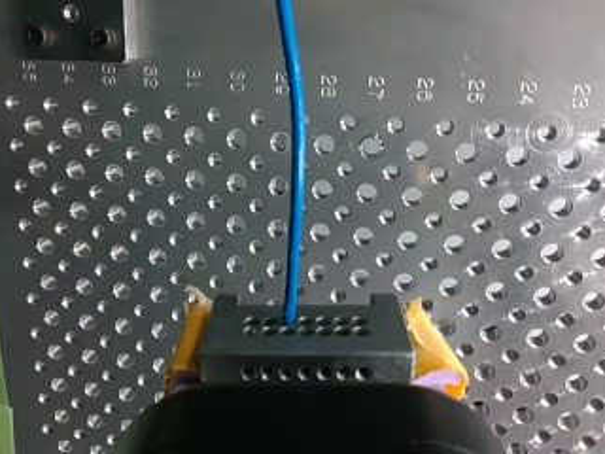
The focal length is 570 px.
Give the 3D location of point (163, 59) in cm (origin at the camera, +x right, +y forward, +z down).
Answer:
(-6.1, 25.2, -7.3)

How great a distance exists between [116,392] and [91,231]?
3.55 inches

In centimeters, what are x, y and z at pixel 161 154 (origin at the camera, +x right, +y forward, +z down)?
(-6.5, 26.4, -3.4)

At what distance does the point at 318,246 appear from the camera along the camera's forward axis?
0.26 m

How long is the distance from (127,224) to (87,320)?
0.06 m

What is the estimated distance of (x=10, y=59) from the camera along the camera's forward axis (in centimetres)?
26.5

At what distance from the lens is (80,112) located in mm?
266

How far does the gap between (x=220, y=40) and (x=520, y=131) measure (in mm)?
131

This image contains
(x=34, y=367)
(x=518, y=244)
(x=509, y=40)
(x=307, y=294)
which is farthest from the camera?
(x=34, y=367)

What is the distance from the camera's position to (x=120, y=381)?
11.92 inches

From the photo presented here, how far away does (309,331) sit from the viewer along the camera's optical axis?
4.30 inches

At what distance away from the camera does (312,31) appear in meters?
0.24

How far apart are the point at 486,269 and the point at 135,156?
169 millimetres

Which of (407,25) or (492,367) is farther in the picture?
(492,367)

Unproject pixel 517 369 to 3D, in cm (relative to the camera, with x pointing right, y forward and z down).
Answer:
(9.9, 26.2, 6.6)

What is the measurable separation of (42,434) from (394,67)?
0.28 metres

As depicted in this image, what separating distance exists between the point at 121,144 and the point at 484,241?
0.559 feet

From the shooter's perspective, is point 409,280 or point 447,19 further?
point 409,280

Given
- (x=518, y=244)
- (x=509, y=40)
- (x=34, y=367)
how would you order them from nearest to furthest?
(x=509, y=40) → (x=518, y=244) → (x=34, y=367)

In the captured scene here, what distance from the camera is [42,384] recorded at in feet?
1.02

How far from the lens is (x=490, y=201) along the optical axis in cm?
24.4

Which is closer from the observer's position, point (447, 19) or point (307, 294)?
point (447, 19)

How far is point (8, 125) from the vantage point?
0.899ft
